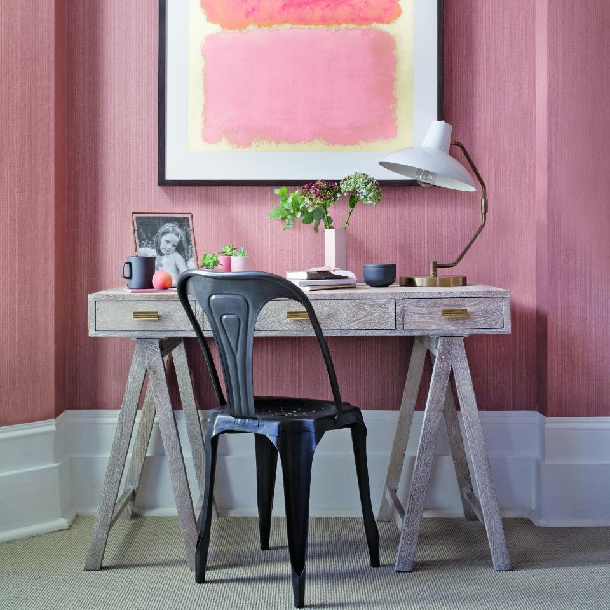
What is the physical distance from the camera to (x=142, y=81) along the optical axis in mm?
2270

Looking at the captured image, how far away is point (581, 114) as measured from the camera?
217 centimetres

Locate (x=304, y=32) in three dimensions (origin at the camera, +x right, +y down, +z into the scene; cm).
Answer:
(0, -101, 223)

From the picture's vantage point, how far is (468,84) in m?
2.27

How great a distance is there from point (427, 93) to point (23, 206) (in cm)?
152

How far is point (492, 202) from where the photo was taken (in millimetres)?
2279

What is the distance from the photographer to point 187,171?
2262mm

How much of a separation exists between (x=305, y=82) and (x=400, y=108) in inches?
14.5

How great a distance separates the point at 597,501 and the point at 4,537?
209 centimetres

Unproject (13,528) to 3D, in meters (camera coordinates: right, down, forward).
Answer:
(-1.01, 0.77, 2.08)

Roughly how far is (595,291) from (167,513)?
1.79m

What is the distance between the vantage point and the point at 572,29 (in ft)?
7.06

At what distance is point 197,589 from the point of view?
1.72 metres

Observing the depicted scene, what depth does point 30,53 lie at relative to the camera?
212 centimetres

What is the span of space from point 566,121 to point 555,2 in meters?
0.42

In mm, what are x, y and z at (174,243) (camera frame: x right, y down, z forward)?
(-473, -224, 2170)

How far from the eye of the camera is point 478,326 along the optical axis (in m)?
1.81

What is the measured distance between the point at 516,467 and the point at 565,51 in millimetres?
1538
